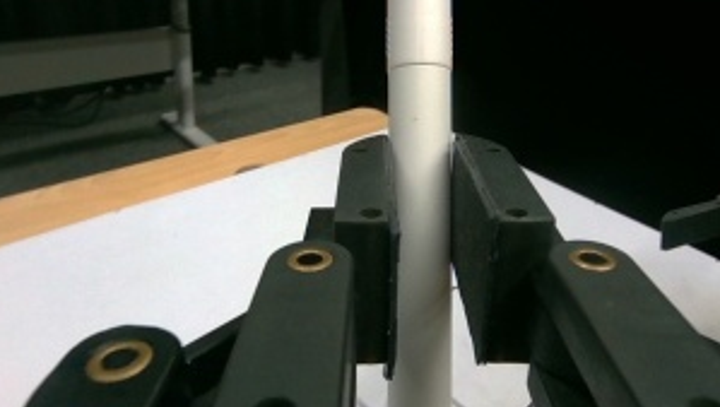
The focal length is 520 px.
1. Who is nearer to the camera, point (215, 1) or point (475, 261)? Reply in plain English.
Point (475, 261) is the nearer one.
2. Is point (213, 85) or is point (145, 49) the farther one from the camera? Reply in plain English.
Point (213, 85) lies farther out.
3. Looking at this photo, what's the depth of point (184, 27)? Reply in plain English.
I'd estimate 181 cm.
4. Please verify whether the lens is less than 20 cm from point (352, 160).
Yes
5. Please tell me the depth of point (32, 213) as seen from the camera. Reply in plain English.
About 46 cm from the camera.
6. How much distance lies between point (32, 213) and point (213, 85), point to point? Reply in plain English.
Around 227 cm.
